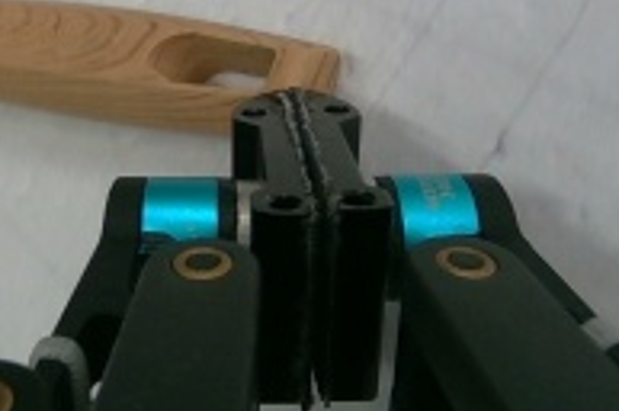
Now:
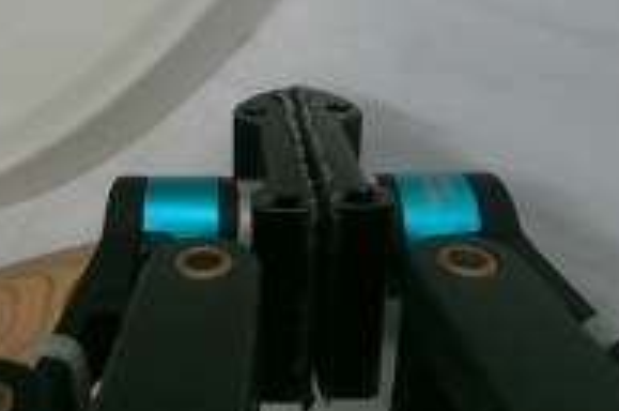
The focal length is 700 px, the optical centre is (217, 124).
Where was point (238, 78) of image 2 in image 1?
out of view
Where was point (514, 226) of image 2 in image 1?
on the gripper
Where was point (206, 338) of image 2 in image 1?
on the gripper
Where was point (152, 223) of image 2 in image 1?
on the gripper
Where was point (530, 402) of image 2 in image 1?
on the gripper
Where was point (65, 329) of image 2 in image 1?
on the gripper
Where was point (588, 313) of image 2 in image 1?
on the gripper
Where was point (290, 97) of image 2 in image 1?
on the gripper
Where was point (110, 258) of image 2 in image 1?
on the gripper
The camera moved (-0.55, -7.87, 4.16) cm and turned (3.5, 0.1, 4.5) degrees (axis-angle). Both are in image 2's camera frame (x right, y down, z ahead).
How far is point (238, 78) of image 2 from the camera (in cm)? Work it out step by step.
Match in image 1: out of view, so can't triangulate
Depth by eye ≈ 12.7 cm
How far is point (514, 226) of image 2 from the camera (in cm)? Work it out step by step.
Match in image 1: it moves with the camera, so can't triangulate
Depth by eye ≈ 7.8 cm
